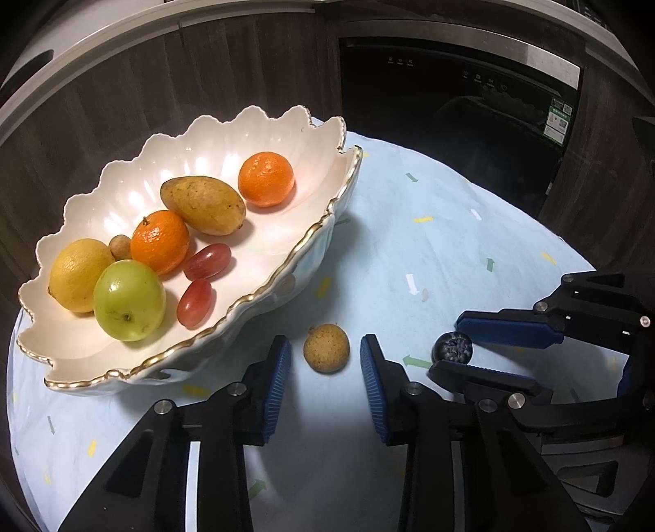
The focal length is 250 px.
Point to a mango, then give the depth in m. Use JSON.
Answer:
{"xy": [203, 205], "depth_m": 0.141}

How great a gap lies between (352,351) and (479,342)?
72mm

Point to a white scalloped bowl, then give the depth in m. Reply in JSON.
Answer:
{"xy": [287, 270], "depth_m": 0.078}

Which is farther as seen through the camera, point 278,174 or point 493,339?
point 278,174

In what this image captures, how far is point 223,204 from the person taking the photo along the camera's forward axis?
0.474ft

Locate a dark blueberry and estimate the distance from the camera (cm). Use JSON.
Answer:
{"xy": [453, 348], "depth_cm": 10.8}

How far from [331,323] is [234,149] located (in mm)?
210

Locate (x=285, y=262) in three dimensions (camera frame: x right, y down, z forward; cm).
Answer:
(-1.2, -0.5, 7.7)

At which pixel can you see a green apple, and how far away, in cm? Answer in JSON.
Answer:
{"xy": [129, 301], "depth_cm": 10.1}

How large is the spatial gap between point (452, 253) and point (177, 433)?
0.178m

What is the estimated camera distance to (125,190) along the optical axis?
0.194 meters

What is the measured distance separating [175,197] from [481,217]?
0.234 meters

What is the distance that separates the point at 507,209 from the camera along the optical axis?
179 millimetres

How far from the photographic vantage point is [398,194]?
0.646 ft

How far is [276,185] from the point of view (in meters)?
0.173

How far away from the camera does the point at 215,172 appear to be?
0.229 m

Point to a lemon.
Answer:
(78, 274)

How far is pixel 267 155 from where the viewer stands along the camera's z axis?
0.172 m

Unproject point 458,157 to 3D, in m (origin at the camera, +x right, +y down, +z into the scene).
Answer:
(0.330, -0.299, 0.503)

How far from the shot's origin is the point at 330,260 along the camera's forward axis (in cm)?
15.7

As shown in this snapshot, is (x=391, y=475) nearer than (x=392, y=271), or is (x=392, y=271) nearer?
(x=391, y=475)

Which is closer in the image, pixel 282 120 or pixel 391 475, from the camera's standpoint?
pixel 391 475
